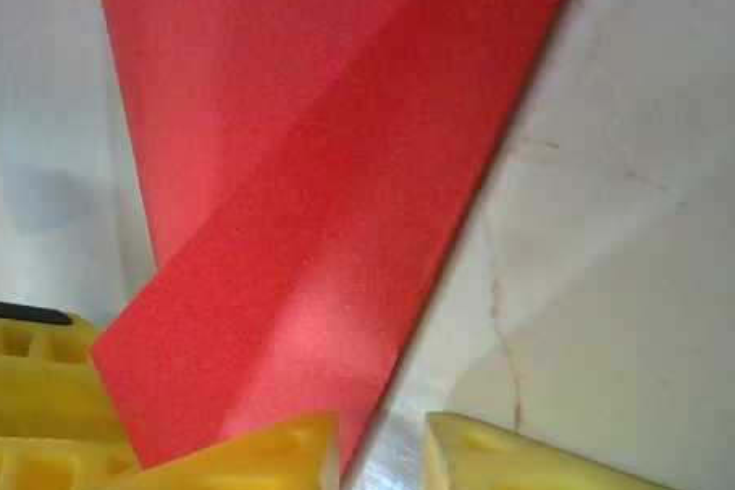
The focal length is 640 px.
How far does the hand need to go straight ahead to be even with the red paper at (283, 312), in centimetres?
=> 1.6
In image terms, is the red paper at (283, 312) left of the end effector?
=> Yes
